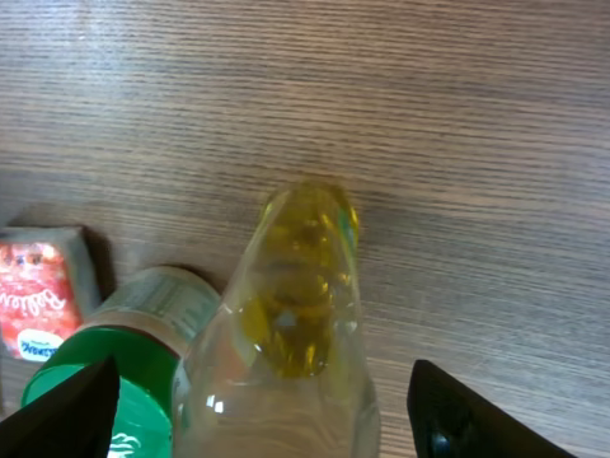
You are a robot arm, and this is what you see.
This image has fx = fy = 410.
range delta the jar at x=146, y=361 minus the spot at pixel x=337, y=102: -3 cm.
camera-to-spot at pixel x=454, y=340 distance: 22 cm.
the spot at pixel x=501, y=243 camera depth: 20 cm.
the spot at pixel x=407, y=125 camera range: 18 cm.
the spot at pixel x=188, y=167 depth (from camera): 20 cm.
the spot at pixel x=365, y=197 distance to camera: 20 cm.
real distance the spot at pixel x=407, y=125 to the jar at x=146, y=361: 14 cm.
